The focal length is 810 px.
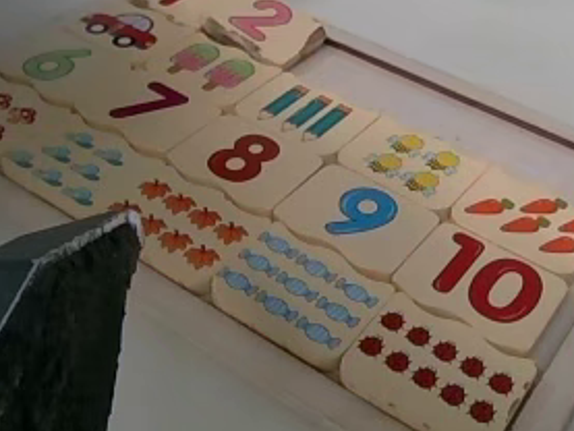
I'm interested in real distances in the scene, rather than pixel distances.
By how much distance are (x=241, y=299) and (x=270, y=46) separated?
0.352 feet

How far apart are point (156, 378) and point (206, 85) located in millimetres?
103

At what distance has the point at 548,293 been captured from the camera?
18.7cm

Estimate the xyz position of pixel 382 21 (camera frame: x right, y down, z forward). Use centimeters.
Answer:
(3.4, -6.9, 28.1)

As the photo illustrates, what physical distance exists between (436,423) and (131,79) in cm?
14.1

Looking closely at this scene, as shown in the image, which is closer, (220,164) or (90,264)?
(90,264)

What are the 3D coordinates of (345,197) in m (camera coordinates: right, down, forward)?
(0.015, -0.005, 0.209)

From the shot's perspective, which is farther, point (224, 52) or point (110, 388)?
point (224, 52)

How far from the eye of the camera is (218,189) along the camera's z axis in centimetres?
21.0

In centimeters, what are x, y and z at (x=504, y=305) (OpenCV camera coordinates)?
(5.0, 2.1, 18.4)

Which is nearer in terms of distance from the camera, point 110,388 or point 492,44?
point 110,388

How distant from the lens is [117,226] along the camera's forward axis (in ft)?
0.32

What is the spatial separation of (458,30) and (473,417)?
0.16 metres

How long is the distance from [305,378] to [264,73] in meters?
0.11

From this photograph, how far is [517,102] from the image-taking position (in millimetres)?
249

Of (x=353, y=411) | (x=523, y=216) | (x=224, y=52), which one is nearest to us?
(x=353, y=411)

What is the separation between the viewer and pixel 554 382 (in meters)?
0.17

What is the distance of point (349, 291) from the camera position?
0.611 feet

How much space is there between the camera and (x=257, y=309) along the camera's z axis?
181mm

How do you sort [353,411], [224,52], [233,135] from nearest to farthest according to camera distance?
[353,411], [233,135], [224,52]

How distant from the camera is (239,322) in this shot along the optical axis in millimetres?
180

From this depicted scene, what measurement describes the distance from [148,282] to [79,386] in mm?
104

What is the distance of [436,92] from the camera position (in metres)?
0.25
